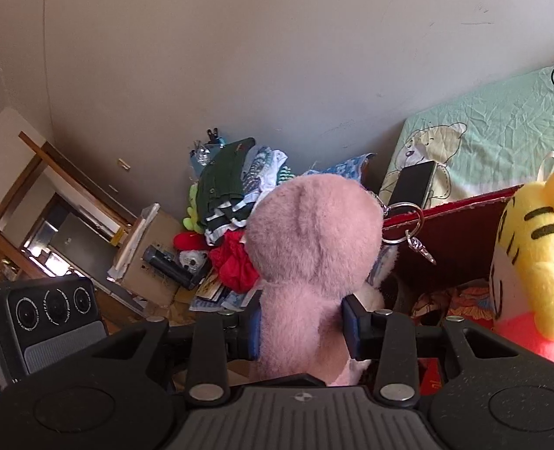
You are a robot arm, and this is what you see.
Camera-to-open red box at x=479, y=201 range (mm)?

228 mm

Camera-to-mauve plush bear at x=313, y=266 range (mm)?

120 mm

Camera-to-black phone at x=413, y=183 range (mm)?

492 mm

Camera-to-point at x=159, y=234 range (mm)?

1258 mm

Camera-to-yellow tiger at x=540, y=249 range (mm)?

134 mm

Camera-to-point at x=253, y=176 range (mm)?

803 mm

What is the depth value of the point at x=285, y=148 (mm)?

966 mm

